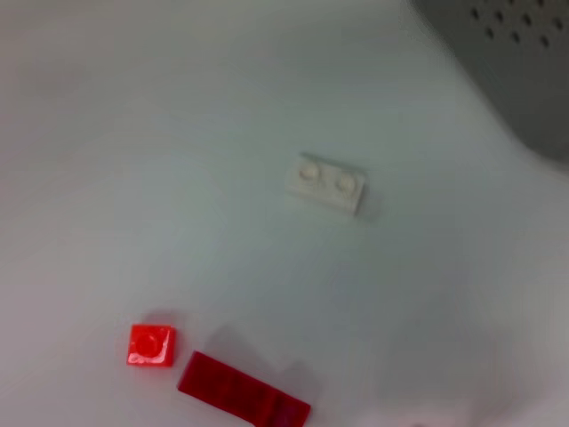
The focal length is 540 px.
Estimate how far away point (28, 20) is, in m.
0.271
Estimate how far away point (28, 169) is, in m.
0.249
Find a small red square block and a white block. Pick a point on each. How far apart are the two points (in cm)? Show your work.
Small red square block: at (152, 344), depth ≈ 21.9 cm
White block: at (327, 184), depth ≈ 23.9 cm
Offset across the image ≈ 9.8 cm
Depth offset = 23.9 - 21.9 = 2.0 cm
Distance = √(offset across the image² + depth offset²) = √(9.8² + 2.0²) = 10.0 cm
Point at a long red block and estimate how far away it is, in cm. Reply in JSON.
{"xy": [243, 401], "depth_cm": 21.3}
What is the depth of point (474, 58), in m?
0.240
